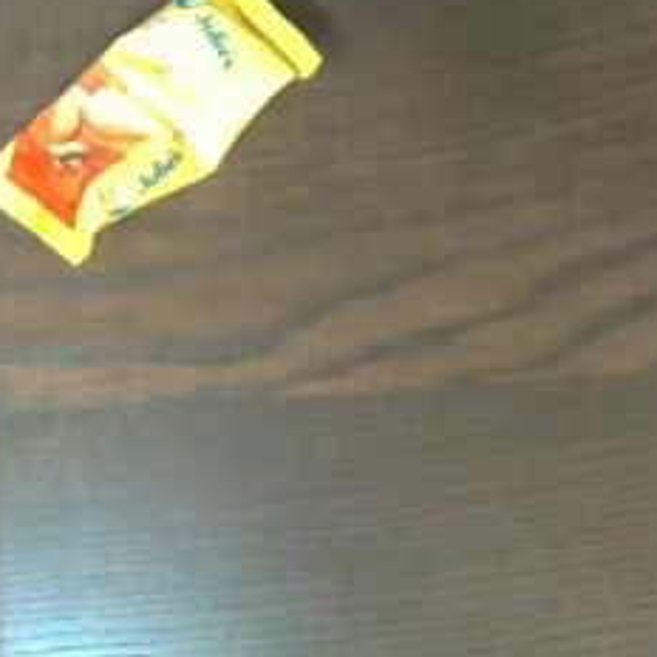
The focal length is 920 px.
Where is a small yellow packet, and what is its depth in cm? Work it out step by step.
Position in the image: (131, 137)
Endpoints: (32, 230), (271, 5)
Apparent size = sqrt((271 - 32)^2 + (230 - 5)^2) = 328 px
Actual size: about 11.6 cm
Depth = focal length * actual size / apparent size = 920 * 11.6 / 328 = 32.5 cm
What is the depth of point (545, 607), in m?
0.343
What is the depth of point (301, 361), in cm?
34.4
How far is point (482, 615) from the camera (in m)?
0.342
